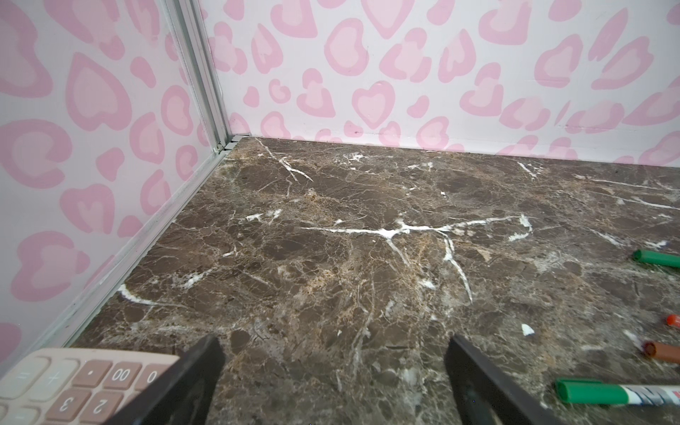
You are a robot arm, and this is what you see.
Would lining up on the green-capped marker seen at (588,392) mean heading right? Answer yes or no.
Yes
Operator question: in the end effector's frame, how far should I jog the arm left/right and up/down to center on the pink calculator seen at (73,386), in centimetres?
left by 16.7 and down by 7.7
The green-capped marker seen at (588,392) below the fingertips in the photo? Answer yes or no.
Yes
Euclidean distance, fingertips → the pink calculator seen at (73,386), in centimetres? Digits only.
18.7
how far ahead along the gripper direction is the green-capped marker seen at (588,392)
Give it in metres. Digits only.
0.030
